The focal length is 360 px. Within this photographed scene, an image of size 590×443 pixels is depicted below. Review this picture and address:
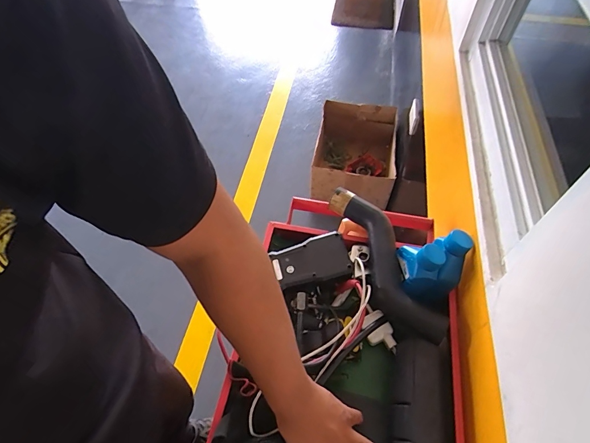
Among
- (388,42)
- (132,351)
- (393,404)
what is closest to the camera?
(132,351)

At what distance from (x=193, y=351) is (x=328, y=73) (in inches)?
70.22

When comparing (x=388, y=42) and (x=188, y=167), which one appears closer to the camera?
(x=188, y=167)

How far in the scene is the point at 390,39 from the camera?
2355 mm

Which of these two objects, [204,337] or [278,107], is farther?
[278,107]

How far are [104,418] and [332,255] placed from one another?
390 millimetres

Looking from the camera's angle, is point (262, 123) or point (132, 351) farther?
point (262, 123)

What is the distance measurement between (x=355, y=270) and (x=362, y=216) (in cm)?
10.2

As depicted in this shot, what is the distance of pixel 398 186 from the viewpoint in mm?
1394

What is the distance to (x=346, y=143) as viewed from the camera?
5.816 ft

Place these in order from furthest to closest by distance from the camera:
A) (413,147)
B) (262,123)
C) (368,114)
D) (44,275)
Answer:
(262,123), (368,114), (413,147), (44,275)

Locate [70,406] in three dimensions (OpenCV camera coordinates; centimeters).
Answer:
(-27.7, 22.9, 44.7)

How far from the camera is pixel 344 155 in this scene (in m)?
1.77

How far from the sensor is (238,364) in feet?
1.68

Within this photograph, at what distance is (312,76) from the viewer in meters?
2.17

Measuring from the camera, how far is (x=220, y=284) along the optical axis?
320 mm

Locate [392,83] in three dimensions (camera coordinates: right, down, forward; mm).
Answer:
(571, -809, 2098)

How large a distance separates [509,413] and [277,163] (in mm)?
1756

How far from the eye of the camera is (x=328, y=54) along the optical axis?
245.2cm

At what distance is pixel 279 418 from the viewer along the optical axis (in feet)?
1.41

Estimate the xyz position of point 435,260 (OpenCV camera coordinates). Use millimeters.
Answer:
(212, 58, 538)

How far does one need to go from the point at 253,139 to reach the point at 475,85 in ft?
4.57

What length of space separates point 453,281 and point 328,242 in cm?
21.4
